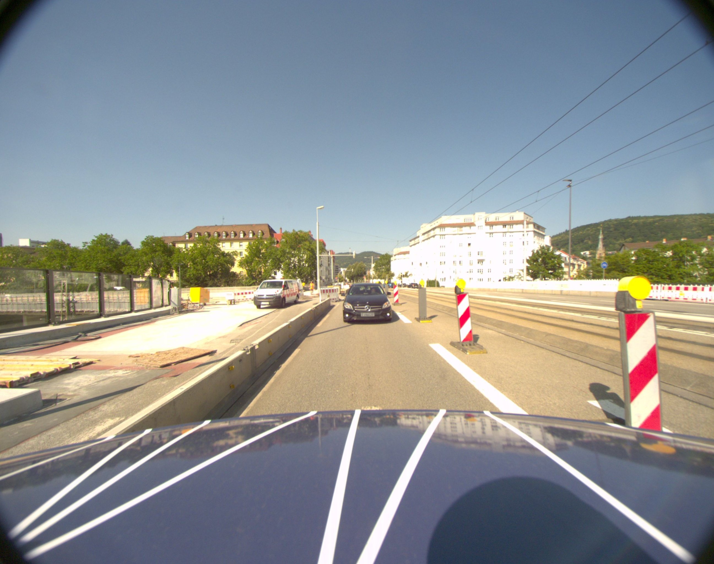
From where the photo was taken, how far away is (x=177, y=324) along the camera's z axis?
10868 millimetres

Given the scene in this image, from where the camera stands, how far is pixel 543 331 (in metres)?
6.64

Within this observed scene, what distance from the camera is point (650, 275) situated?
52.6 m

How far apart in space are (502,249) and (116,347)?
295 ft

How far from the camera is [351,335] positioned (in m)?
7.61

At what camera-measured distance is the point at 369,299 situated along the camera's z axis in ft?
30.0

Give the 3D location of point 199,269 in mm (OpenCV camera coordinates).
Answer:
(-43426, -4114, 68571)

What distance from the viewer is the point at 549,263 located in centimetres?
5802

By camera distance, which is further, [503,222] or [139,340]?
[503,222]

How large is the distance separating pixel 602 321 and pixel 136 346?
46.6ft

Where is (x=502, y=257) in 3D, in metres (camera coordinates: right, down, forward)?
(45.51, -8.46, 79.22)

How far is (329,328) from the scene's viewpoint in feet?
28.8

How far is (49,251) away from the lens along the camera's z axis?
240 feet

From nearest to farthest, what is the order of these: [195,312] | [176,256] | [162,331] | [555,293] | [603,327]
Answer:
[603,327]
[162,331]
[195,312]
[555,293]
[176,256]

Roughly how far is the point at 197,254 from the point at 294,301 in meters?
62.6

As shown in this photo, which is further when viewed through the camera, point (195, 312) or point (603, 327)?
point (195, 312)

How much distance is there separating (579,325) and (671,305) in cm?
1344

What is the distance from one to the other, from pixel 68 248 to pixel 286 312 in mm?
105010

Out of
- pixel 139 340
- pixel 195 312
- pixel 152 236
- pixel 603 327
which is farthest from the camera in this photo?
pixel 152 236

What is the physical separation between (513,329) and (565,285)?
23410 mm

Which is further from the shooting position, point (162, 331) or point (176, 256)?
point (176, 256)

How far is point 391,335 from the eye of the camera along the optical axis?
7456 mm

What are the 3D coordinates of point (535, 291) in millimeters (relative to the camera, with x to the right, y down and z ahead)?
(19973, 792, 28347)
